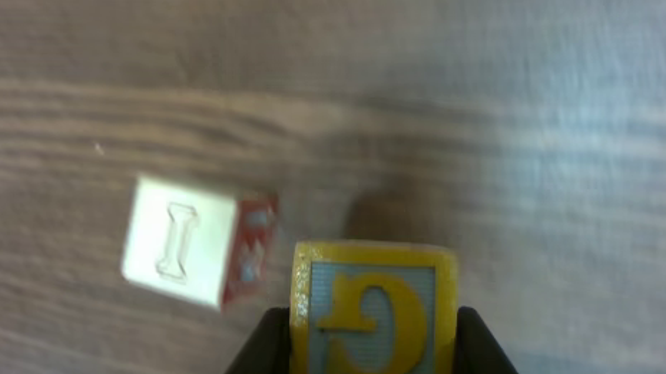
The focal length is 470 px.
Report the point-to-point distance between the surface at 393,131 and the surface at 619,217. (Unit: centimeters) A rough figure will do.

7 centimeters.

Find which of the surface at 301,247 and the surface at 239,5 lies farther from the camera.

The surface at 239,5.

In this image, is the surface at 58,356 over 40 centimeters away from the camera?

No.

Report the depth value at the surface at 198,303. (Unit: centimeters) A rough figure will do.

16 centimeters.

